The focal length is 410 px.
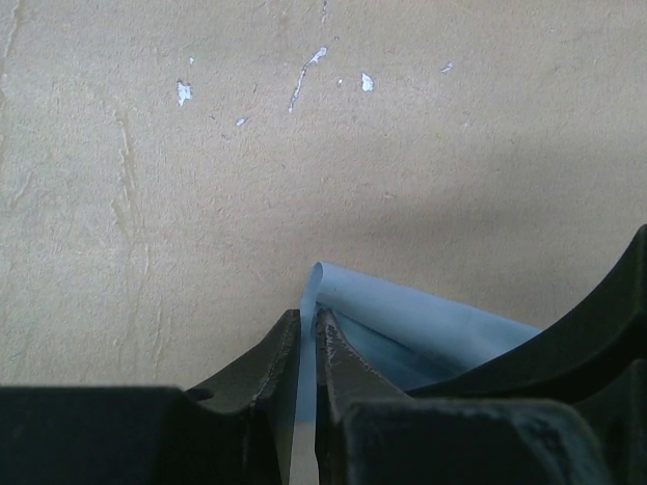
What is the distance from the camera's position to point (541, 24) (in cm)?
18.1

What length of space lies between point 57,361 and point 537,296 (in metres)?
0.194

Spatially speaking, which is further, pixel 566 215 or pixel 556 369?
pixel 566 215

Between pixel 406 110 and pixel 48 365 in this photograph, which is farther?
pixel 406 110

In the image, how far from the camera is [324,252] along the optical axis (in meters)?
0.160

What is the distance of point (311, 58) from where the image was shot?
16.0cm

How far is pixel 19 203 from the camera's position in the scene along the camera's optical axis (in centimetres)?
13.9

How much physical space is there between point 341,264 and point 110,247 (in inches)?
3.35

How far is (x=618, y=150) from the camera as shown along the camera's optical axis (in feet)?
0.620

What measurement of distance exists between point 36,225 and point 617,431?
16.8cm

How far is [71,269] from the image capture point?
142 millimetres

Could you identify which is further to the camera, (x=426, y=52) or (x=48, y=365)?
(x=426, y=52)

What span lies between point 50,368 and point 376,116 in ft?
0.501

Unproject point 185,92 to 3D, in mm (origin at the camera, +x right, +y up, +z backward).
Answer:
(-51, 55, -150)

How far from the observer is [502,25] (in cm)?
17.7

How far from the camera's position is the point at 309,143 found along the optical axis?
159 mm

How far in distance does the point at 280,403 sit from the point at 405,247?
0.316 feet

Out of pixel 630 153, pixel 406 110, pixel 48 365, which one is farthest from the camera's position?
pixel 630 153

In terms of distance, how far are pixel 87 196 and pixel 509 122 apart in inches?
6.82

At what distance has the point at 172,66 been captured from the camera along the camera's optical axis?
5.88 inches

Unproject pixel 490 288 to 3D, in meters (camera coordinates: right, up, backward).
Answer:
(0.073, -0.020, -0.174)

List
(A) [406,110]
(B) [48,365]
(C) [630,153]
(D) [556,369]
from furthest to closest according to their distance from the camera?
(C) [630,153] → (A) [406,110] → (B) [48,365] → (D) [556,369]

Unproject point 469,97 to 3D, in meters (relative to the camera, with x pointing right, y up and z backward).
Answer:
(0.063, 0.063, -0.174)
